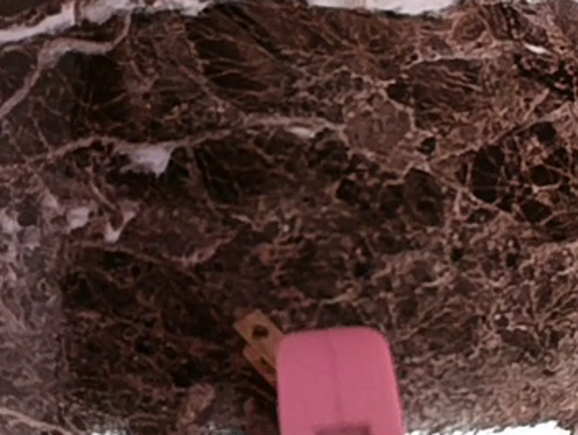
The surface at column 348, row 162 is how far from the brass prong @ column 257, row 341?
4.4 cm
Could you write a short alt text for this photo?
A pink plug with metal prongs against a brown marbled surface with pale veins.
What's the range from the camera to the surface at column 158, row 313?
11.7 cm
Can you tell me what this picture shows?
It shows a close view of a dark brown, pale-veined marble-like surface, with a pink plug-like object with brass-coloured prongs at the bottom edge.
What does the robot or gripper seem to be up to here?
Possibly handling or approaching a plug
